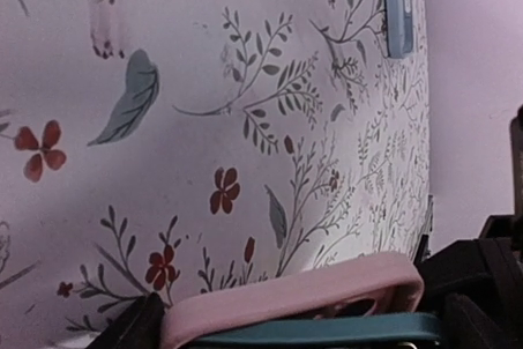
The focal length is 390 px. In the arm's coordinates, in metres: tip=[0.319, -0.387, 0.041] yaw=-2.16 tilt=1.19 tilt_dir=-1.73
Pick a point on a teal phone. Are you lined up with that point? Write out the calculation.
Teal phone: pixel (316, 329)
Going straight down, the gripper lands at: (302, 321)
Gap right in the image ≈ -0.013 m, after correcting for the viewing angle (in raw pixels, the point is right of the landing spot)
Gap up in the image ≈ 0.007 m, after correcting for the viewing angle (in raw pixels, the point is below the landing spot)
Image right, in the arm's axes = (cos(yaw), sin(yaw)) = (cos(-2.16), sin(-2.16)) = (-0.556, -0.831)
Image up, in the arm's axes = (-sin(yaw), cos(yaw)) = (0.831, -0.556)
Move = gap right × image right + gap up × image up = -0.013 × (-0.556, -0.831) + 0.007 × (0.831, -0.556) = (0.013, 0.007) m
New position = tip + move = (0.319, -0.387) + (0.013, 0.007) = (0.332, -0.380) m
Length of the move = √(0.013² + 0.007²) = 0.015 m
Lined up (within 0.02 m)? 0.015 < 0.02, so yes
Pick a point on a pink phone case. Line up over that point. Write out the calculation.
Pink phone case: pixel (293, 296)
Going straight down, the gripper lands at: (302, 321)
Gap right in the image ≈ -0.008 m
Gap up in the image ≈ 0.012 m
Image right, in the arm's axes = (cos(yaw), sin(yaw)) = (cos(-2.16), sin(-2.16)) = (-0.556, -0.831)
Image up, in the arm's axes = (-sin(yaw), cos(yaw)) = (0.831, -0.556)
Move = gap right × image right + gap up × image up = -0.008 × (-0.556, -0.831) + 0.012 × (0.831, -0.556) = (0.014, 0.000) m
New position = tip + move = (0.319, -0.387) + (0.014, 0.000) = (0.333, -0.387) m
Length of the move = √(0.014² + 0.000²) = 0.014 m
Lined up before the move (within 0.02 m)? 0.014 < 0.02, so yes
